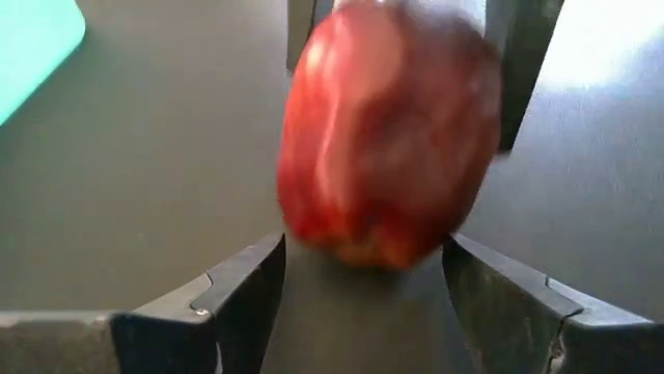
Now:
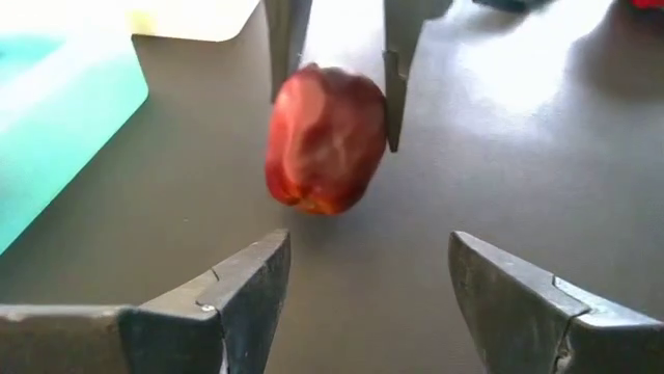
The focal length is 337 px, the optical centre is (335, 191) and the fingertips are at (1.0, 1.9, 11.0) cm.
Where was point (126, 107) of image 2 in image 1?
[55, 46]
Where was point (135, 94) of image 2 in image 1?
[67, 28]
